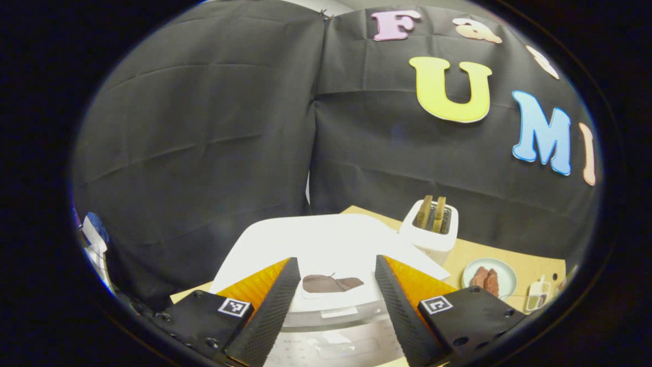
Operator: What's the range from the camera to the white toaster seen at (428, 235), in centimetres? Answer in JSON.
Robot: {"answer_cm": 32.8}
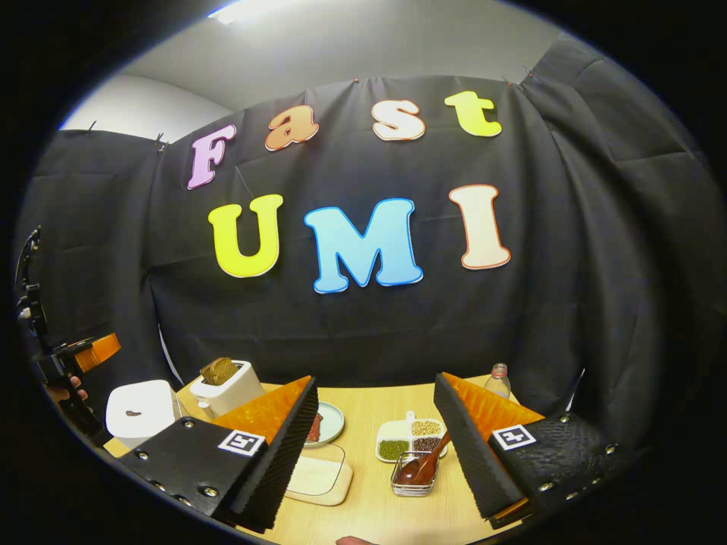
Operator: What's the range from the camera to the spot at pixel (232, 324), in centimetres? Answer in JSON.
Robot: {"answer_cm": 83.5}
